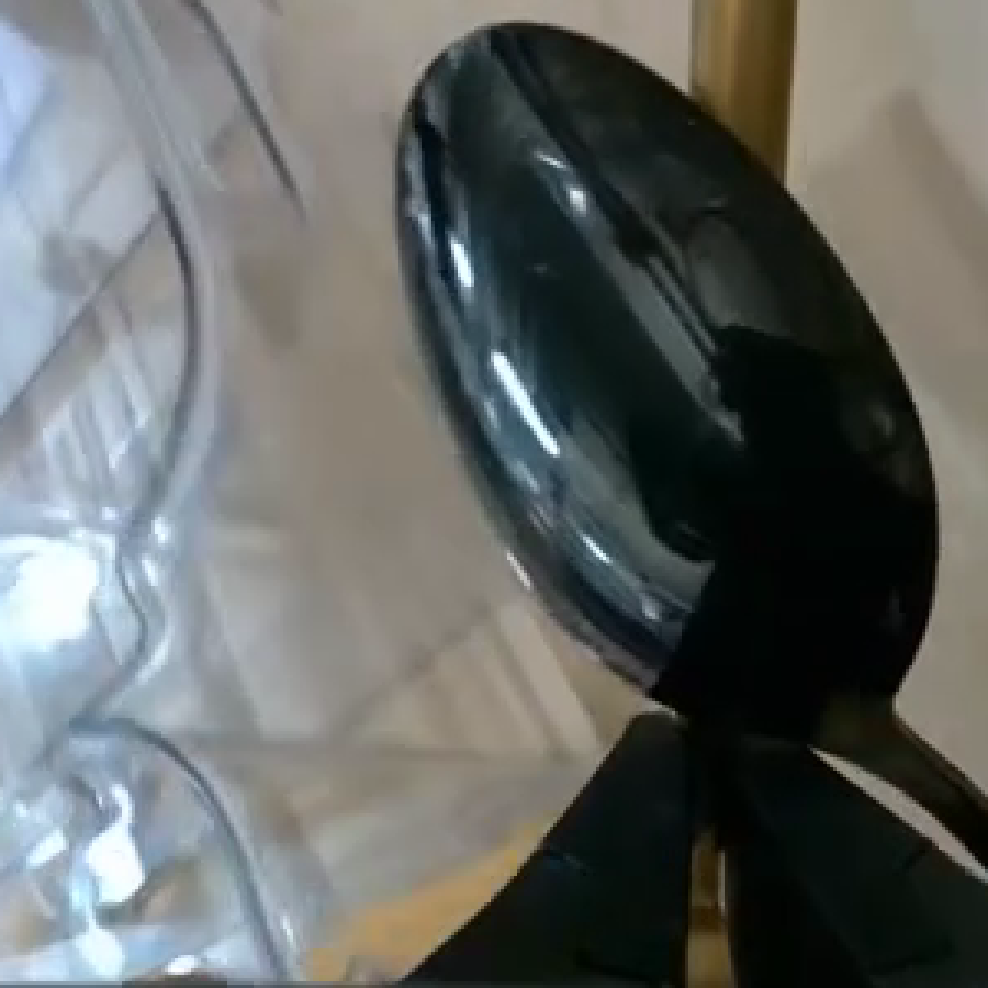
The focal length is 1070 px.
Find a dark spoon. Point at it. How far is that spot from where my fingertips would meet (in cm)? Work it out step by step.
Where the fingertips would meet: pixel (701, 768), depth ≈ 11.0 cm
Dark spoon: pixel (673, 393), depth ≈ 9.4 cm
Ahead = object depth - fingertip depth = 9.4 - 11.0 = -1.6 cm
Right of the fingertips ≈ -0.4 cm
Down from the fingertips ≈ -3.6 cm
Total distance = sqrt(ahead^2 + right^2 + down^2) = sqrt((-1.6)^2 + (-0.4)^2 + (-3.6)^2) = 4.0 cm
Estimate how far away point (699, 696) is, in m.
0.100
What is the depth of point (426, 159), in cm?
10.7
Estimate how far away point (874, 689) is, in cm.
10.2
